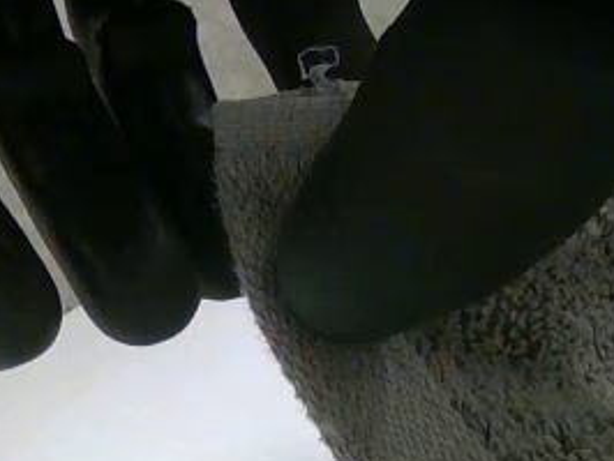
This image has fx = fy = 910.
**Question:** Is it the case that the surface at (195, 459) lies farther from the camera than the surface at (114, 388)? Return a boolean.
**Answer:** false

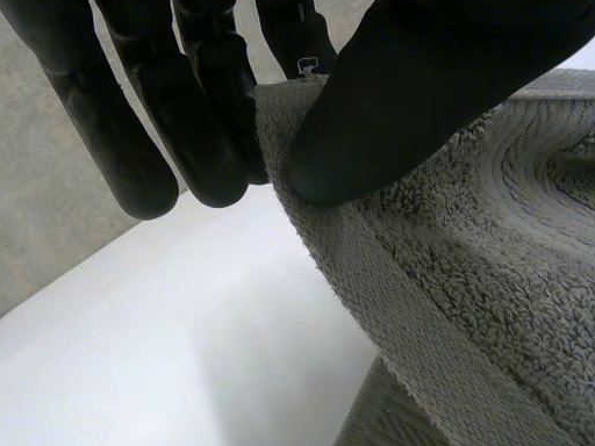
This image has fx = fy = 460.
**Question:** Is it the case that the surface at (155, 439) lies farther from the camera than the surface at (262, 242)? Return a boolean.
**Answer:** false

